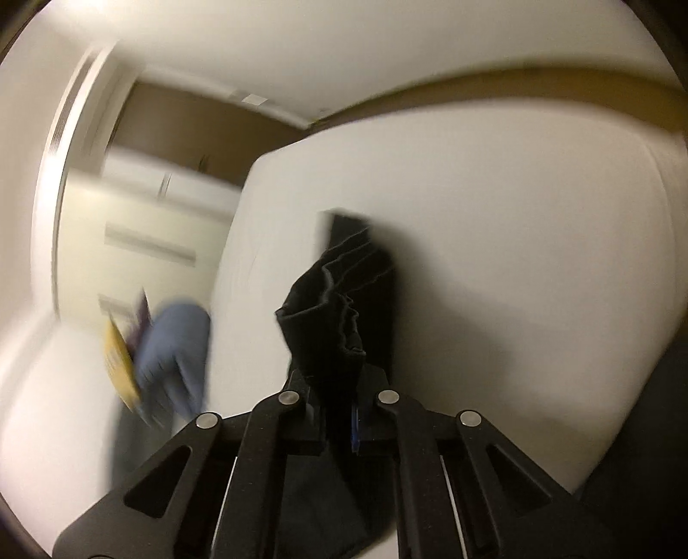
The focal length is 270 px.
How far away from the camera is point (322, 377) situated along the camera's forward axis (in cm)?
8.5

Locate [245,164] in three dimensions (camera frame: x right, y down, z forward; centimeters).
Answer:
(-110.1, -140.6, 269.1)

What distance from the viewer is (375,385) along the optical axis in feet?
0.30

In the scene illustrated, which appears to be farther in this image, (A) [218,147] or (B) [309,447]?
(A) [218,147]

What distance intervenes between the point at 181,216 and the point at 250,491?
2.90 metres

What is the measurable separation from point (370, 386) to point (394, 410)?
17 millimetres

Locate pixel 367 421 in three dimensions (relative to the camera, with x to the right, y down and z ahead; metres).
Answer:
(0.008, 0.041, 0.074)

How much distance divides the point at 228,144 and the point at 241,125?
27.6cm

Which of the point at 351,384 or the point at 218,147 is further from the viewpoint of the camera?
the point at 218,147

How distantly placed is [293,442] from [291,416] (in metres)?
0.01

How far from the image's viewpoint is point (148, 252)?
2227 mm

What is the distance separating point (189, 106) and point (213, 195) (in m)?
1.19

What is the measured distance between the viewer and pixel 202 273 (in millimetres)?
2533

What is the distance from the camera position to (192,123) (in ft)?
7.46

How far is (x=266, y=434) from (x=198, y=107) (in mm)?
3456

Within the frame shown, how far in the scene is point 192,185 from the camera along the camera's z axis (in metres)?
2.48

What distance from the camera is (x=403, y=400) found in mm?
78

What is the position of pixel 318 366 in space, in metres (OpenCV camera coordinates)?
(-0.008, 0.025, 0.083)

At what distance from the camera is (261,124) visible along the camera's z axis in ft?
8.64

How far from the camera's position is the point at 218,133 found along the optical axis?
2451 mm

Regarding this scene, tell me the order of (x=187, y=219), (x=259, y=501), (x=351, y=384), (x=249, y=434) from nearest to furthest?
(x=259, y=501) < (x=249, y=434) < (x=351, y=384) < (x=187, y=219)

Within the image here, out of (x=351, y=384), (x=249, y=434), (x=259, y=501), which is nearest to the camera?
(x=259, y=501)
